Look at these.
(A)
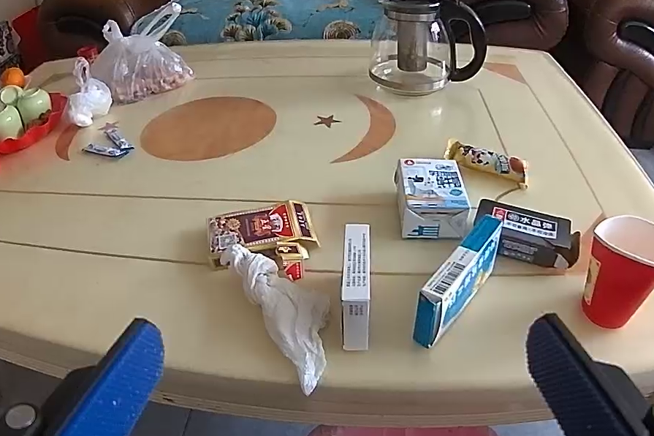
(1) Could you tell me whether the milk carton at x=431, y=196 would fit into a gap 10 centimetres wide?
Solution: Yes.
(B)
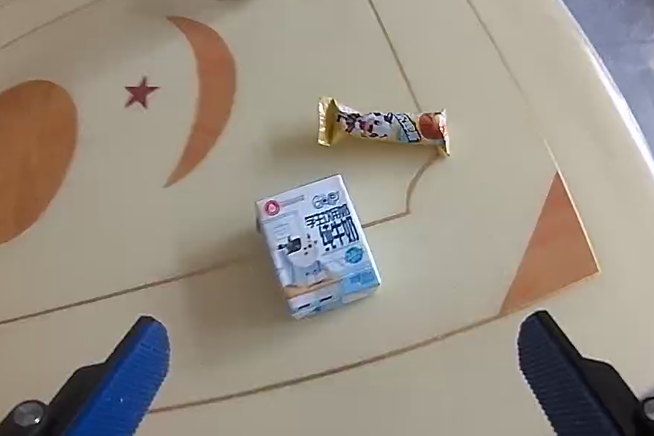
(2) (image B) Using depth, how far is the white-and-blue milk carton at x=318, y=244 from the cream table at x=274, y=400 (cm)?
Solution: ~12.3 centimetres.
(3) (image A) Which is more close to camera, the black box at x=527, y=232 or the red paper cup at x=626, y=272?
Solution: The red paper cup.
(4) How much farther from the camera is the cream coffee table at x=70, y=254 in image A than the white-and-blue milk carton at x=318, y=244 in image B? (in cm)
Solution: 12.8 centimetres.
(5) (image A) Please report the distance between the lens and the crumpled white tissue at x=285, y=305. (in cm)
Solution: ~35.1 centimetres.
